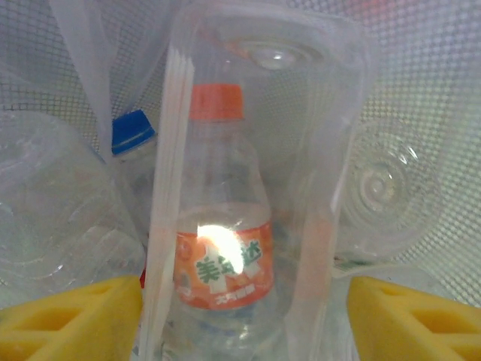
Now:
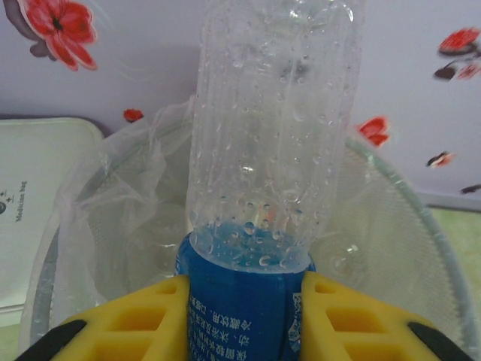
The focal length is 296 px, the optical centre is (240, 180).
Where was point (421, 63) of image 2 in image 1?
out of view
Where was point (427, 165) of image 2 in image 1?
out of view
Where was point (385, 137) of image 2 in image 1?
out of view
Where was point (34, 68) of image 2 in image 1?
out of view
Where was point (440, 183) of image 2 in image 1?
out of view
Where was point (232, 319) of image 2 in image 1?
moved
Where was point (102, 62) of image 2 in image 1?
out of view
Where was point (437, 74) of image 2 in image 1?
out of view
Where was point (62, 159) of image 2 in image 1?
out of view
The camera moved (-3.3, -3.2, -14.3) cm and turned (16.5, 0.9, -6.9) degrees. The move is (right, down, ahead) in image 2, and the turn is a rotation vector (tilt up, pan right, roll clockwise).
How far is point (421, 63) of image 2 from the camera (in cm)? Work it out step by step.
Same point in image 1: out of view, so can't triangulate
Depth ≈ 33.3 cm
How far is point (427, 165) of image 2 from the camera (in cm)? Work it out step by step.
Same point in image 1: out of view, so can't triangulate
Depth ≈ 50.6 cm
